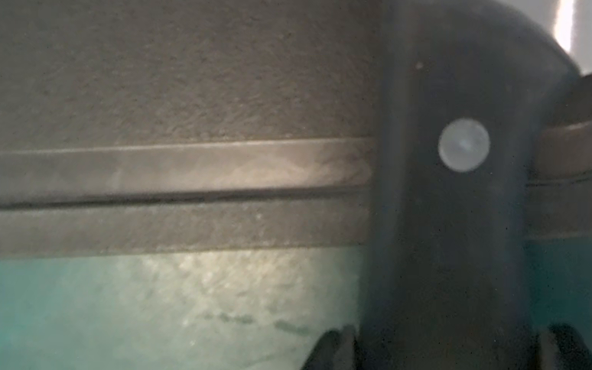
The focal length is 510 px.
<question>Please compute the straight-line distance between pixel (115, 41) and pixel (321, 280).
1) 5.9cm
2) 28.1cm
3) 12.9cm</question>
<answer>1) 5.9cm</answer>
<question>Please compute the straight-line distance between pixel (395, 300) and pixel (304, 313).
1) 0.5cm
2) 3.5cm
3) 1.8cm
4) 0.9cm</question>
<answer>2) 3.5cm</answer>
<question>Please compute the straight-line distance between pixel (416, 168) and pixel (341, 163).
1) 2.5cm
2) 4.4cm
3) 7.9cm
4) 1.4cm</question>
<answer>1) 2.5cm</answer>
<question>Need to know how much deeper pixel (115, 41) is than pixel (395, 300).</question>
<answer>2.1cm</answer>
